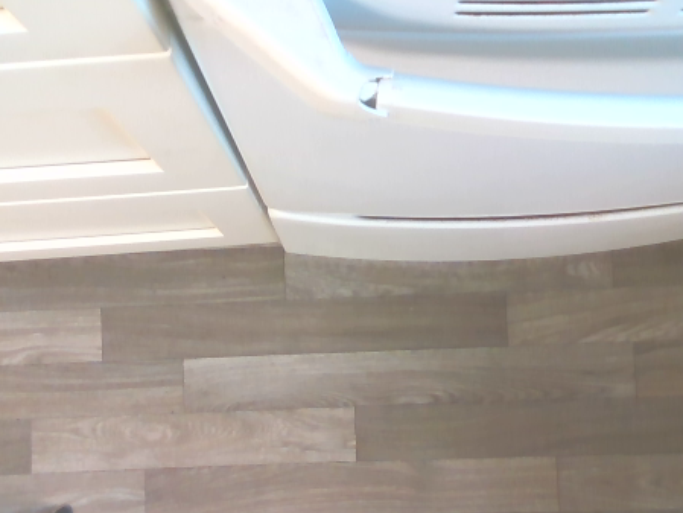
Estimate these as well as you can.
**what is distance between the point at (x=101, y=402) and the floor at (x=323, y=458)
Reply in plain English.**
The direct distance between the point at (x=101, y=402) and the floor at (x=323, y=458) works out to 0.284 metres.

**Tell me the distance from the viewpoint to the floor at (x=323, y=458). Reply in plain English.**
From the viewpoint of this photo, the floor at (x=323, y=458) is 1.123 metres away.

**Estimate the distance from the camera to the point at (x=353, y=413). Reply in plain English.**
Along the camera's viewing axis, the point at (x=353, y=413) is 1.128 metres out.

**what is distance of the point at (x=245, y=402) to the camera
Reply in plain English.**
The camera sees the point at (x=245, y=402) at a depth of 1.130 metres.

